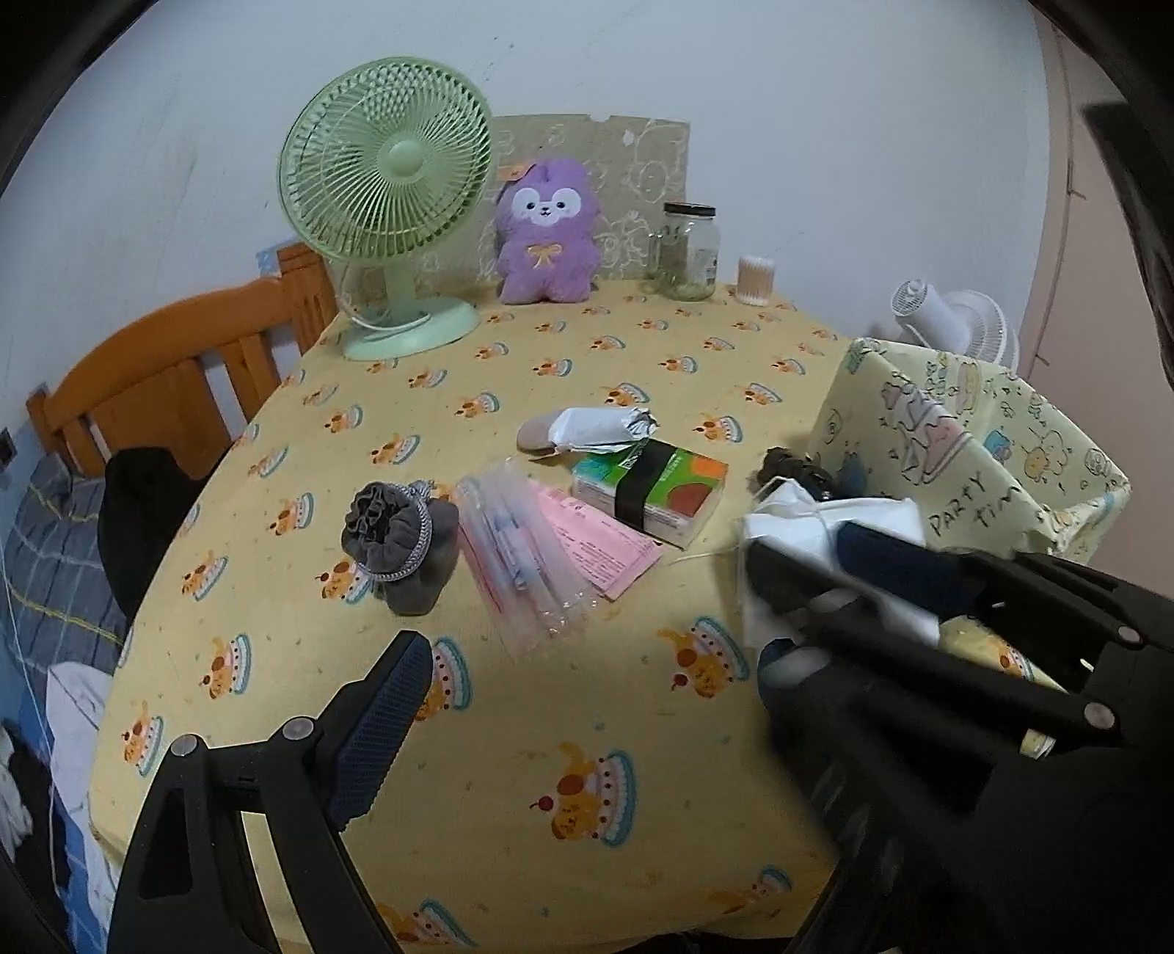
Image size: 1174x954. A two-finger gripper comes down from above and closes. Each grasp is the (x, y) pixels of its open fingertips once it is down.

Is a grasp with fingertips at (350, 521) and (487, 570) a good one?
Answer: Yes

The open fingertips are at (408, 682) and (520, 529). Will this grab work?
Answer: No

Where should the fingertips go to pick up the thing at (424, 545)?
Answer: [[340, 607], [451, 482]]

